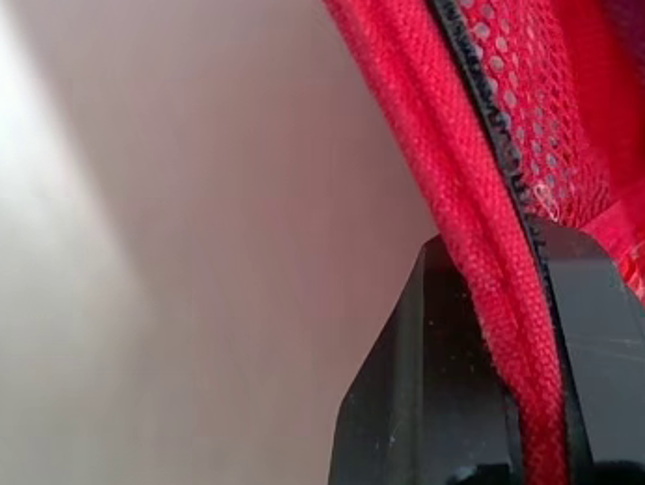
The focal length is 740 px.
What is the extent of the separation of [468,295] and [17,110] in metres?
0.07

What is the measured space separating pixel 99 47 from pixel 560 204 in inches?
3.02

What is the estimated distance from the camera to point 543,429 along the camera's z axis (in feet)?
0.20

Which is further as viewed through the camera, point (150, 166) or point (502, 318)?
point (150, 166)

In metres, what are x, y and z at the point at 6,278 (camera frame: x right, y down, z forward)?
(-0.038, 0.004, 0.096)

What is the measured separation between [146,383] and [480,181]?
58 millimetres

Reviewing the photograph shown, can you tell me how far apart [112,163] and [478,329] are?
0.06 metres

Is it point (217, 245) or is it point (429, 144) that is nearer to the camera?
point (429, 144)

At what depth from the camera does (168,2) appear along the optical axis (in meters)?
0.12

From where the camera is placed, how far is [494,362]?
0.06 metres

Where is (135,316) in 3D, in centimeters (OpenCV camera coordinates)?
(-2.5, 1.0, 10.4)

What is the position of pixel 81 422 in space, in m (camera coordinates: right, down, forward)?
(-0.029, 0.022, 0.096)

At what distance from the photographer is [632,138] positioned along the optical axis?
174 millimetres

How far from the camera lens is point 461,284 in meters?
0.07

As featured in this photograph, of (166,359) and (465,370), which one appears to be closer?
(465,370)

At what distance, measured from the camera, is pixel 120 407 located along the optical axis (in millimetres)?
99

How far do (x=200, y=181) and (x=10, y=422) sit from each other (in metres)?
0.04

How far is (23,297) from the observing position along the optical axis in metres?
0.10

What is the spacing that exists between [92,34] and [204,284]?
0.134ft

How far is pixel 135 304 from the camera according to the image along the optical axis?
0.343ft

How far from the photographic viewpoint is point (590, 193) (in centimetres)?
14.6
